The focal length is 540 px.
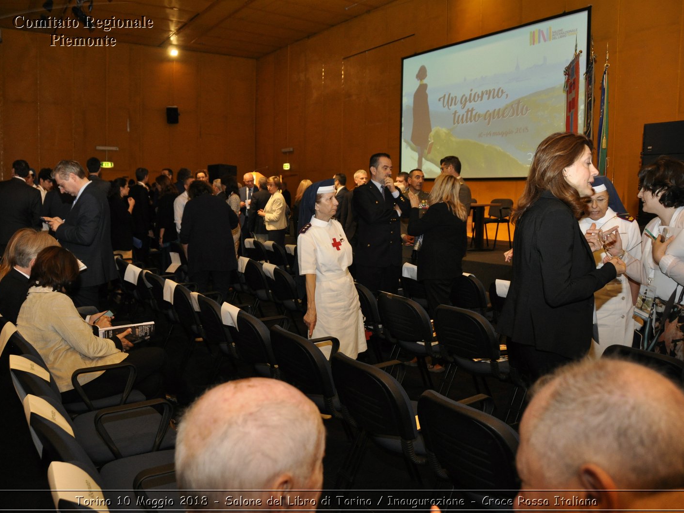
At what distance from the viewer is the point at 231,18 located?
1273cm

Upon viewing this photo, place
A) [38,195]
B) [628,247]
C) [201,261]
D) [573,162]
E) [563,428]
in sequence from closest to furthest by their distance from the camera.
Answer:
[563,428] → [573,162] → [628,247] → [201,261] → [38,195]

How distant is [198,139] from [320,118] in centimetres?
411

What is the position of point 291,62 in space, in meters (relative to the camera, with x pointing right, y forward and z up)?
(-1.40, 15.10, 5.40)

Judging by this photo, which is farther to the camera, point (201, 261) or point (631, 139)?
point (631, 139)

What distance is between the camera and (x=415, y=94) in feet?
37.4

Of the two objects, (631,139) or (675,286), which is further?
(631,139)

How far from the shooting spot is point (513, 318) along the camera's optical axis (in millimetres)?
2269

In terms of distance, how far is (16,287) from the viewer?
3.24 m

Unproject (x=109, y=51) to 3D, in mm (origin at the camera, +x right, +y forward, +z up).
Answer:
(-6309, 14652, 5563)

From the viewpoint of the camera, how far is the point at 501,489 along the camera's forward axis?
5.89 ft

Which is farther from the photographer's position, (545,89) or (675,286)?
(545,89)

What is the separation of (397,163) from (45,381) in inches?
406

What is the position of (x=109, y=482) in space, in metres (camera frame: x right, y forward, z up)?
(-0.91, 2.12, -0.89)

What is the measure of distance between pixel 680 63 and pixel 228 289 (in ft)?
21.6

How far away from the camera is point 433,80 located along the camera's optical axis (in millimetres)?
10924

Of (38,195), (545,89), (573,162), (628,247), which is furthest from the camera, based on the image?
(545,89)

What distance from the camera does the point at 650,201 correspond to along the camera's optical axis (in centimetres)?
312

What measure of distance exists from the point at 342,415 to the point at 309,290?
3.52 ft

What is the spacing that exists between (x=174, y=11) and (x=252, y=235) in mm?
6133

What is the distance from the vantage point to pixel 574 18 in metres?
8.33

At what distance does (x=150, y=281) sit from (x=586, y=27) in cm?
729

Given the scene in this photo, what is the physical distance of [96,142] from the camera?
14742mm
